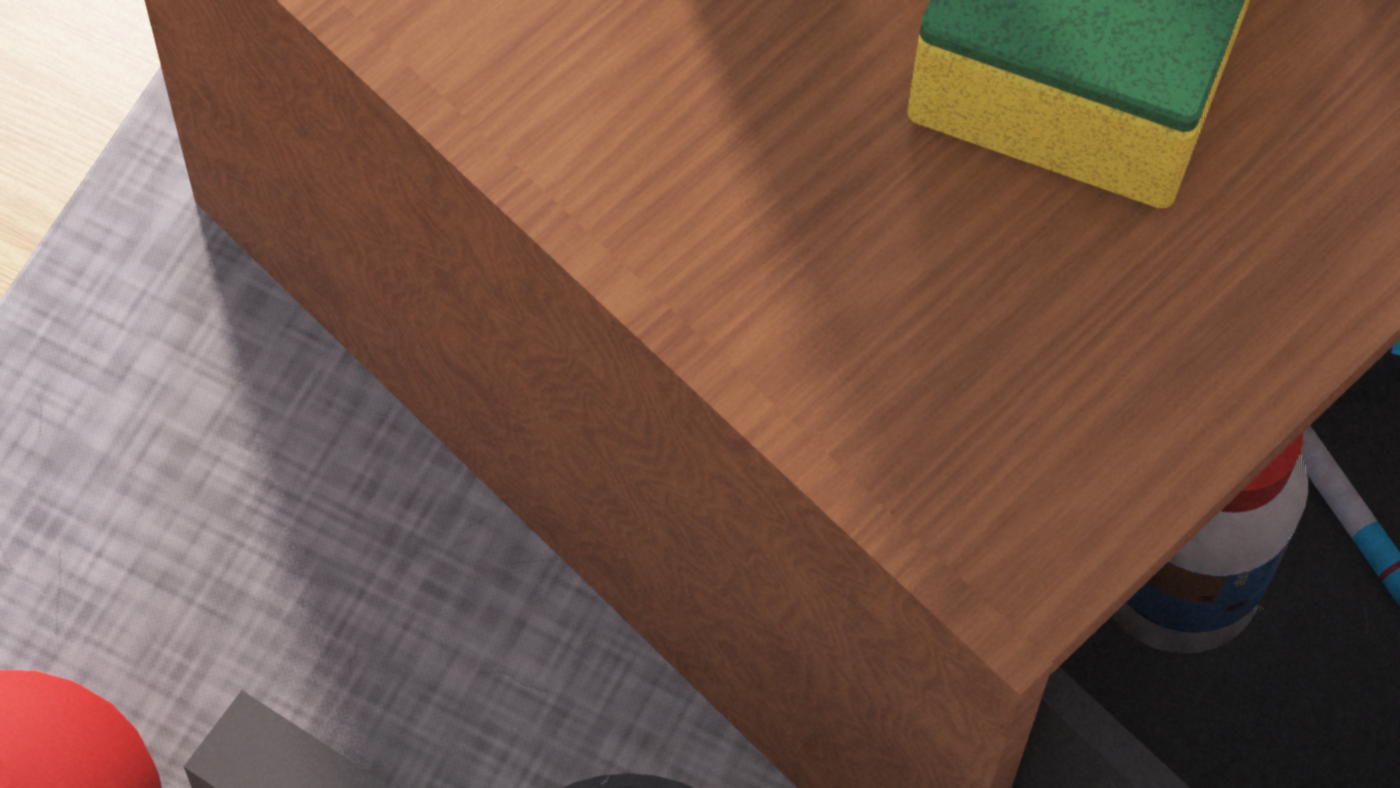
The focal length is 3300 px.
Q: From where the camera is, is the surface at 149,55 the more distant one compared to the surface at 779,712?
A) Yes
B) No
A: A
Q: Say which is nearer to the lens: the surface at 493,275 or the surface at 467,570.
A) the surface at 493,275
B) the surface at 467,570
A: A
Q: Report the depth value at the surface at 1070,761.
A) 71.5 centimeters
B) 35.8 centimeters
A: A
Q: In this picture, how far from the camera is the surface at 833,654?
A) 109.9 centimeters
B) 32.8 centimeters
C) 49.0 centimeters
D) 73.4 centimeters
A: D
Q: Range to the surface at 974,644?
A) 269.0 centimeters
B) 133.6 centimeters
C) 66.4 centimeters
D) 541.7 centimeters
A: C
